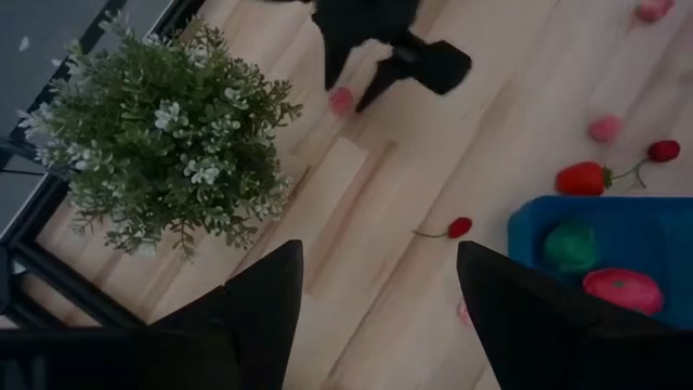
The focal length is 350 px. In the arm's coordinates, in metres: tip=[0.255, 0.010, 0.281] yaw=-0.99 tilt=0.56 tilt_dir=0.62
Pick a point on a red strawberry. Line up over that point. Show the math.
Red strawberry: pixel (583, 180)
Spot straight below the gripper: (366, 270)
Gap right in the picture ≈ 0.230 m
Gap up in the picture ≈ 0.091 m
Picture right, in the arm's axes = (cos(yaw), sin(yaw)) = (cos(-0.99), sin(-0.99)) = (0.549, -0.836)
Picture up, in the arm's axes = (-sin(yaw), cos(yaw)) = (0.836, 0.549)
Move = gap right × picture right + gap up × picture up = 0.230 × (0.549, -0.836) + 0.091 × (0.836, 0.549) = (0.202, -0.142) m
Target = tip + move = (0.255, 0.010) + (0.202, -0.142) = (0.457, -0.132) m
Distance to move = √(0.202² + (-0.142)²) = 0.247 m
Already lined up (within 0.02 m)? 0.247 ≥ 0.02, so no
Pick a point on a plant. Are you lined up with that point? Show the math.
Plant: pixel (159, 119)
Spot straight below the gripper: (366, 270)
Gap right in the picture ≈ -0.131 m
Gap up in the picture ≈ 0.090 m
Picture right, in the arm's axes = (cos(yaw), sin(yaw)) = (cos(-0.99), sin(-0.99)) = (0.549, -0.836)
Picture up, in the arm's axes = (-sin(yaw), cos(yaw)) = (0.836, 0.549)
Move = gap right × picture right + gap up × picture up = -0.131 × (0.549, -0.836) + 0.090 × (0.836, 0.549) = (0.003, 0.159) m
Target = tip + move = (0.255, 0.010) + (0.003, 0.159) = (0.258, 0.169) m
Distance to move = √(0.003² + 0.159²) = 0.159 m
Lined up (within 0.02 m)? 0.159 ≥ 0.02, so no
